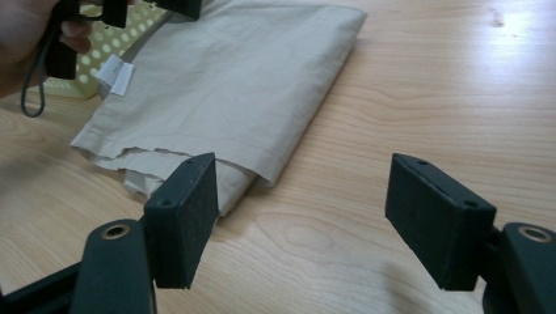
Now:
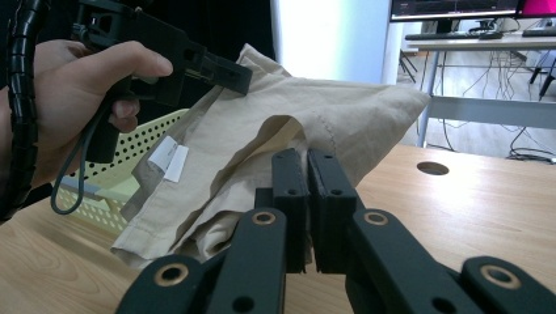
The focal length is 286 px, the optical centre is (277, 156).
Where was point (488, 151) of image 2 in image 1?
out of view
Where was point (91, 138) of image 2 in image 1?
moved
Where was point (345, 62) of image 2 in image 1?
out of view
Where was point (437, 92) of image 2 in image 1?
out of view
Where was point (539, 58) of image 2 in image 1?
out of view
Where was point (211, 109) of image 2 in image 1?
moved
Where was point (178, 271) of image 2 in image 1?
on the gripper
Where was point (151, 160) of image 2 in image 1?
moved
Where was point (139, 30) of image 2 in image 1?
moved
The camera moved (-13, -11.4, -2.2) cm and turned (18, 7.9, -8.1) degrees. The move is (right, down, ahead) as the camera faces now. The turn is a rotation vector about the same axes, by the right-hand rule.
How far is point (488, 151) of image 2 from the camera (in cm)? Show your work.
Match in image 1: out of view, so can't triangulate
Depth by eye ~ 194.1 cm
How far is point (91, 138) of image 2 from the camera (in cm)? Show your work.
Match in image 1: it moved, so can't triangulate
Depth by eye ~ 19.9 cm
